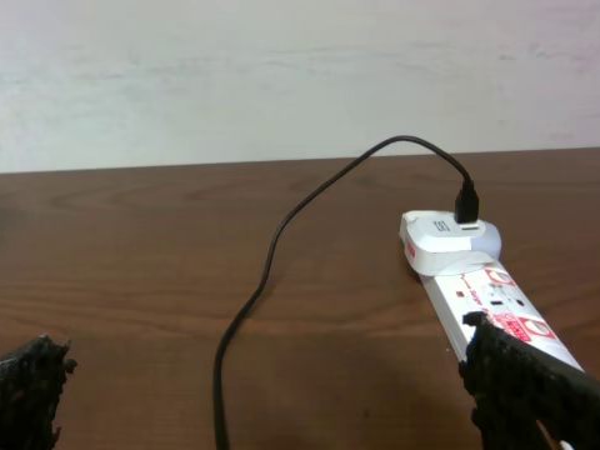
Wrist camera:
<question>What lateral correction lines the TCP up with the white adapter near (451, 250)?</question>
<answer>right: 15.6 centimeters</answer>
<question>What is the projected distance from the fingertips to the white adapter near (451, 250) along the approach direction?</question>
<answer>about 21.1 centimeters</answer>
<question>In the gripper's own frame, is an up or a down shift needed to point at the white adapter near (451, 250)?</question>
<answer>down</answer>
